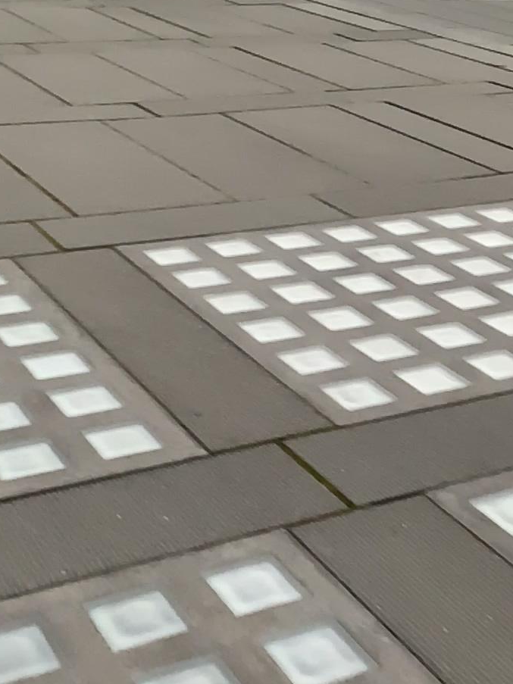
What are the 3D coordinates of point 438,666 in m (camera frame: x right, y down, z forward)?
(0.36, 0.64, 2.38)

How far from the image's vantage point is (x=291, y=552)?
276 centimetres

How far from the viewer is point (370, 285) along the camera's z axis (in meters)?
4.42

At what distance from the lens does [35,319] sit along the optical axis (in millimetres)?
3973

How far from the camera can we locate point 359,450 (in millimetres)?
3225

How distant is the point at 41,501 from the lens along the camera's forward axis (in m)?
2.93

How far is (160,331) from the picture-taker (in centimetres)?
393

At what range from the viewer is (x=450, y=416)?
3.44 m

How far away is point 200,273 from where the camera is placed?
175 inches

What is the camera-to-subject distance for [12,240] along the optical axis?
4.70 meters
